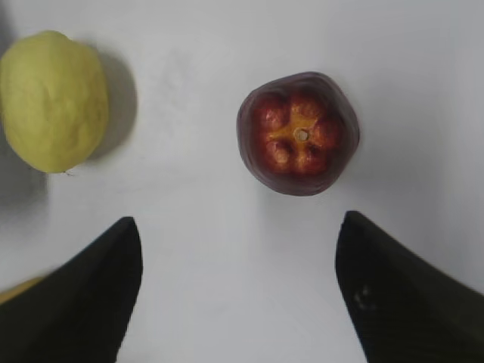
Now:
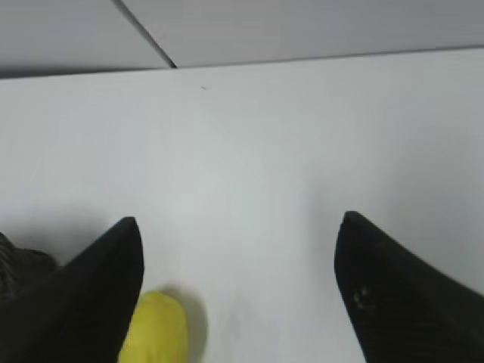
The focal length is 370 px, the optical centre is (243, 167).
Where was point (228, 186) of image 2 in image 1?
out of view
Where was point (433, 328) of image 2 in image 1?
on the gripper
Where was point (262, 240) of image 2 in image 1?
out of view
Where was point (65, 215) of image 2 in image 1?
out of view
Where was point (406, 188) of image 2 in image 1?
out of view
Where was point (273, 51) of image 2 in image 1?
out of view
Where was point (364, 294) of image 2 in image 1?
on the gripper
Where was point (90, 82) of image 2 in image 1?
out of view
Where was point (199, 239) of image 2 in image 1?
out of view
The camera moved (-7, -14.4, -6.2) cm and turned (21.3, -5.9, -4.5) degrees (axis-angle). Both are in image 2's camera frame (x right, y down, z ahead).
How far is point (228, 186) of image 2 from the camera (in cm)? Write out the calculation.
In image 1: out of view, so can't triangulate
Depth by eye ≈ 36.4 cm
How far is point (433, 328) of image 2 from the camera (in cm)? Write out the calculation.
In image 1: it moves with the camera, so can't triangulate
Depth by eye ≈ 6.8 cm
